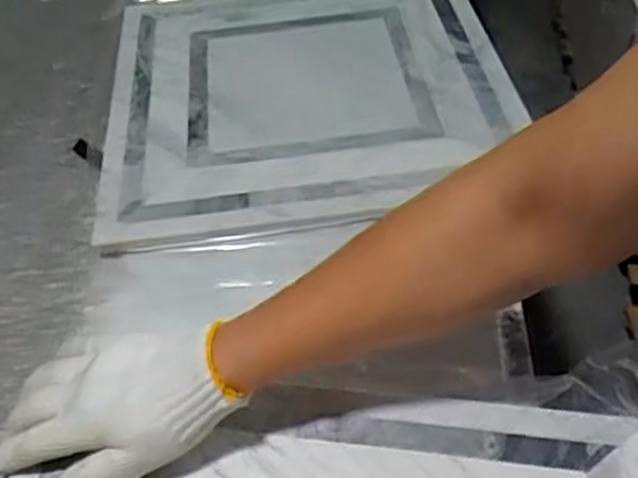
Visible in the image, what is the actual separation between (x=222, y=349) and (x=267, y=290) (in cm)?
15.6

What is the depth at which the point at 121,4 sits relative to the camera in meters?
0.935

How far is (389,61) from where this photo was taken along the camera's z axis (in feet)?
2.556

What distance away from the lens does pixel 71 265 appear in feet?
2.082

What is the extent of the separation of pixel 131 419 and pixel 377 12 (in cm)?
59.3

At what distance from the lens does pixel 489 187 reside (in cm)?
39.2

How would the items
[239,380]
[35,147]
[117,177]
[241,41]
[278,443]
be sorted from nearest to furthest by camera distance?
[239,380]
[278,443]
[117,177]
[35,147]
[241,41]

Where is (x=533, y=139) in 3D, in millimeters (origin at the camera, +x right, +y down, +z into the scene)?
(112, -52, 385)

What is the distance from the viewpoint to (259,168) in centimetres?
67.2

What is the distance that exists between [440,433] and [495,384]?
0.059m

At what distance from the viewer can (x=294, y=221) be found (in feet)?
2.044

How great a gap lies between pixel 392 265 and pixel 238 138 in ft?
1.070

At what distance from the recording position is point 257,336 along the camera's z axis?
44.0cm

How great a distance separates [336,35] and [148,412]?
533mm

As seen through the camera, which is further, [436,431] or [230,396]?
[436,431]

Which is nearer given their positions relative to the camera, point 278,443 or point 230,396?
point 230,396

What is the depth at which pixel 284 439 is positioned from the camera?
48.3 cm

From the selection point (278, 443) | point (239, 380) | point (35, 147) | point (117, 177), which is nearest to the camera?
point (239, 380)

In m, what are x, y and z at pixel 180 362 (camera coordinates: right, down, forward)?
(-0.085, 0.076, 0.450)

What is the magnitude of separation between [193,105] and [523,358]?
1.323 ft

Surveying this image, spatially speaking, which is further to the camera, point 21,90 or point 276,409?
point 21,90

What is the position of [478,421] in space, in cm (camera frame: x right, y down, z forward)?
(10.3, 11.8, 48.7)

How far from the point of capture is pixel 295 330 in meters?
0.431
